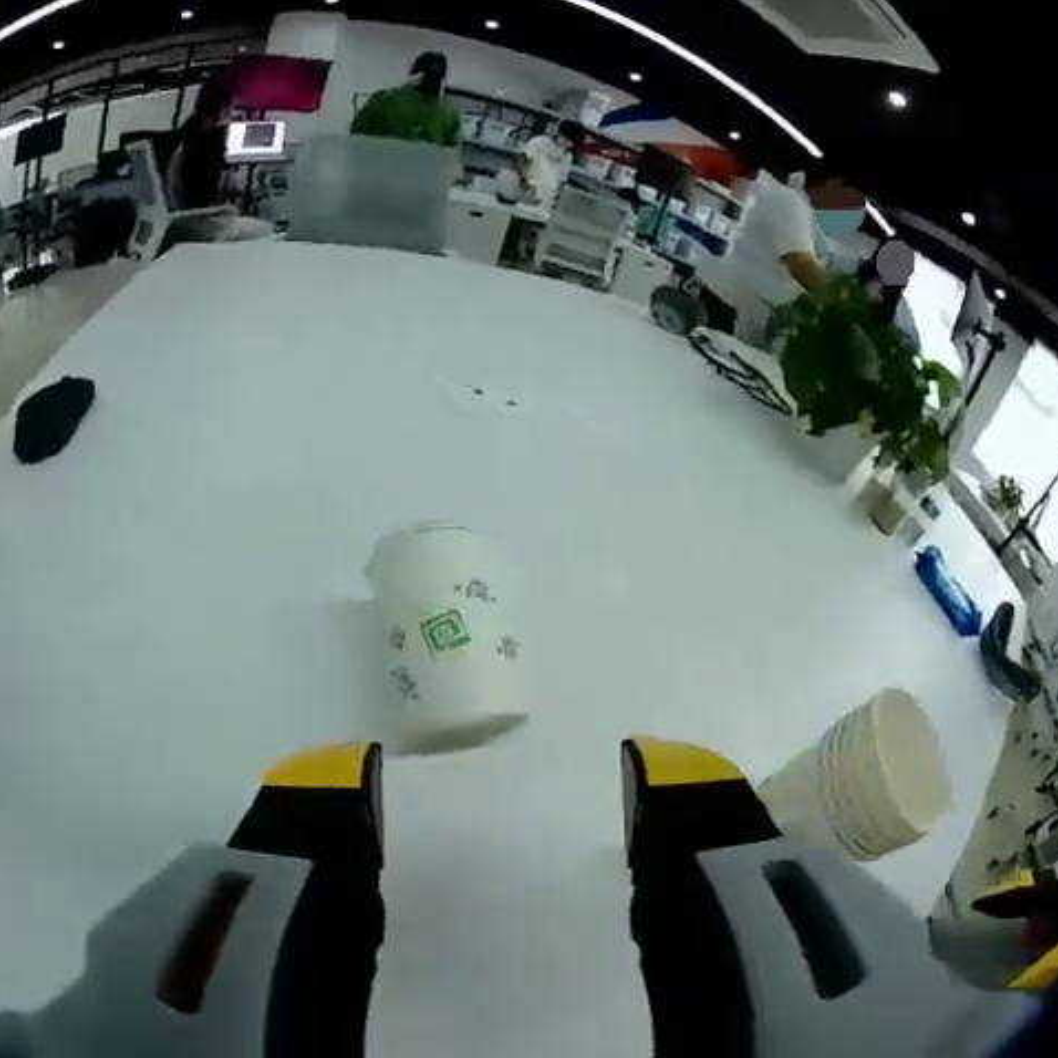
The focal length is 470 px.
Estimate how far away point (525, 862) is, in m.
0.17
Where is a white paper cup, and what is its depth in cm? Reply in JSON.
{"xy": [441, 587], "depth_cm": 19.2}
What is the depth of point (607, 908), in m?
0.16
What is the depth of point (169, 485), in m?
0.26
